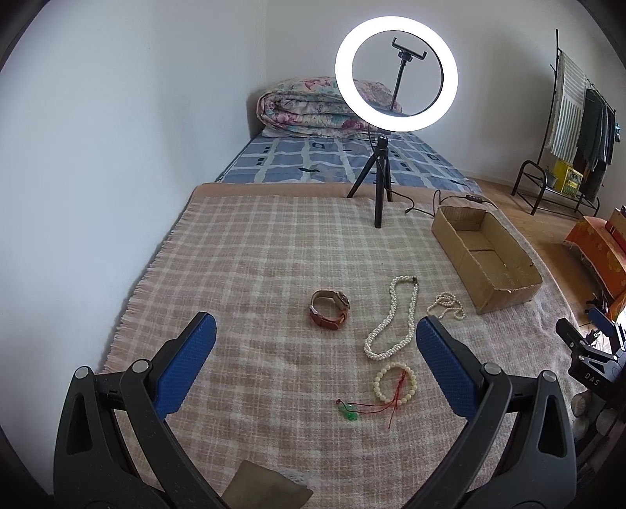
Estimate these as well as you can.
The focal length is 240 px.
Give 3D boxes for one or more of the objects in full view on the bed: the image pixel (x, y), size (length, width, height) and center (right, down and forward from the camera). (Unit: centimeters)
1. brown leather watch: [341, 301], [5.9, 5.4, 1.8], [2.4, 8.1, 34.7] cm

